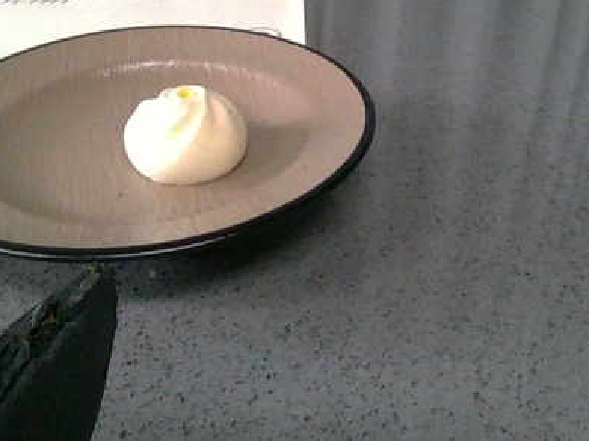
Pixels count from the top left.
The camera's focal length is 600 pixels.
The horizontal offset in the image from the tool tip to the plate @ column 11, row 163 is 148 mm left.
The picture puts the plate @ column 11, row 163 at a depth of 292 mm.
